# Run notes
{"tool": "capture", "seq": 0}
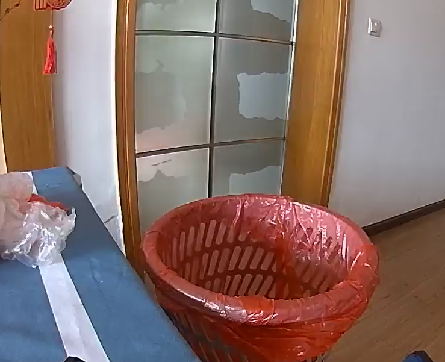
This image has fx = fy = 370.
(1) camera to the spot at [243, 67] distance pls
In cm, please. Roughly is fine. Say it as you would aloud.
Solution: one hundred seventy-two centimetres
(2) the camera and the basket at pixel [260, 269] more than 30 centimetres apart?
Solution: yes
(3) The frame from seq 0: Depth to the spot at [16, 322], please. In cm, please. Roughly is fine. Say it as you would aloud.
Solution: twenty-seven centimetres
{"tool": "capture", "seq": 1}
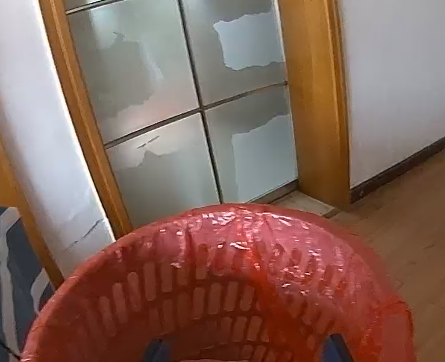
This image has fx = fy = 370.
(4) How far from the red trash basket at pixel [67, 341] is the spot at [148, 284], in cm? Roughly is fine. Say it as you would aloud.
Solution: eleven centimetres
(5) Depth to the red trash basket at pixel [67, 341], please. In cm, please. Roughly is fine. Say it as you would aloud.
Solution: twenty-seven centimetres
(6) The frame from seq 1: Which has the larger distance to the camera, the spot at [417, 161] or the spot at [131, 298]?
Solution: the spot at [417, 161]
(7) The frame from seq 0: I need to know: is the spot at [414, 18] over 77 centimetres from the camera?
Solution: yes
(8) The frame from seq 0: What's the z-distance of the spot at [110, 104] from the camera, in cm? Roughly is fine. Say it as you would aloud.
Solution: one hundred fourteen centimetres
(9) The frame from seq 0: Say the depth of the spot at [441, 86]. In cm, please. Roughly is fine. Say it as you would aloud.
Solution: two hundred twenty centimetres
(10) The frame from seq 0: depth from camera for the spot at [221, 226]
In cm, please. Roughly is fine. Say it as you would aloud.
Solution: fifty-seven centimetres
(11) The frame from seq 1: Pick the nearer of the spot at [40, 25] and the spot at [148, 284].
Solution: the spot at [148, 284]
